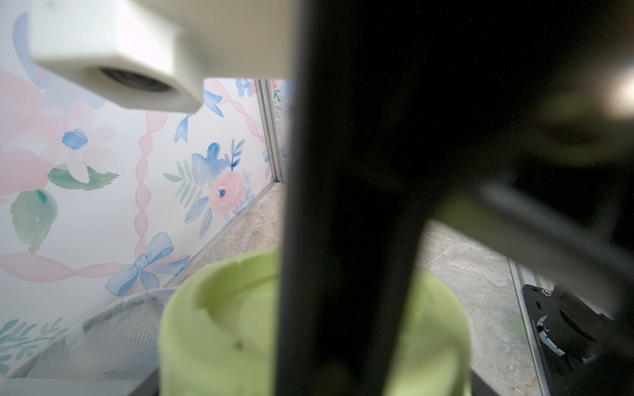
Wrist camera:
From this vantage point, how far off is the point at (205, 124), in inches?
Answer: The point at (205, 124) sits about 22.1 inches away.
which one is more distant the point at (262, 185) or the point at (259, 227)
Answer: Looks like the point at (262, 185).
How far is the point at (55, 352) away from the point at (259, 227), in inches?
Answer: roughly 19.3 inches
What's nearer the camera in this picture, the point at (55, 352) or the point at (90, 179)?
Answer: The point at (55, 352) is the nearer one.
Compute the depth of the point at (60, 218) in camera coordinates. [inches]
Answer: 14.1 inches.
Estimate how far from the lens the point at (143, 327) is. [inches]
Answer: The camera is 7.9 inches from the point at (143, 327).
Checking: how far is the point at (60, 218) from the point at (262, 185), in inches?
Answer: approx 20.4 inches
